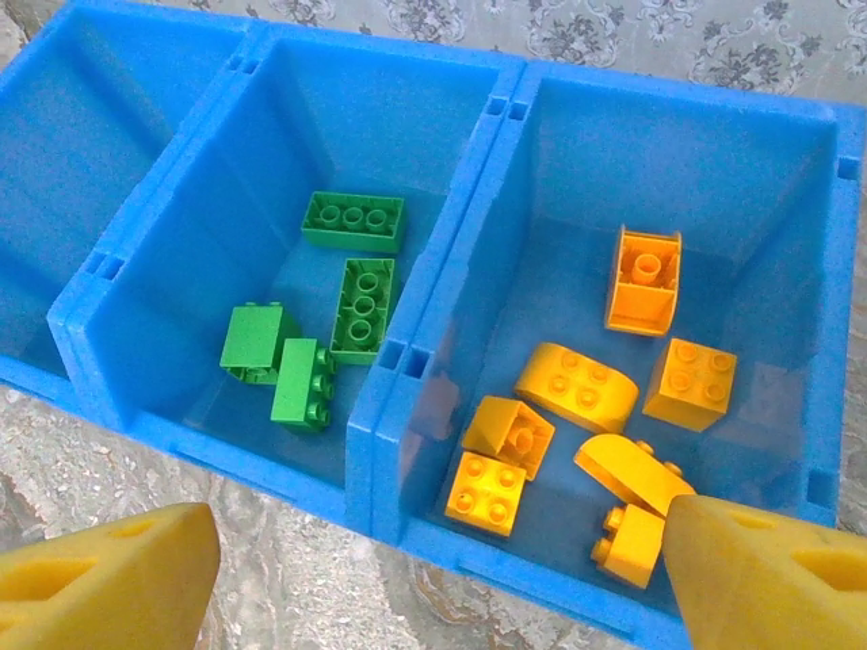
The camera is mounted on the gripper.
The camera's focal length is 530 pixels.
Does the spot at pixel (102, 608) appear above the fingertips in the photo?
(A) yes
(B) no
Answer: B
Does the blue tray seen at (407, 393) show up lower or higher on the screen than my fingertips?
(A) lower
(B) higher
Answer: B
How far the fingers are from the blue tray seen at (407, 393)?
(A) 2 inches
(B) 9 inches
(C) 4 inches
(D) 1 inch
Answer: C
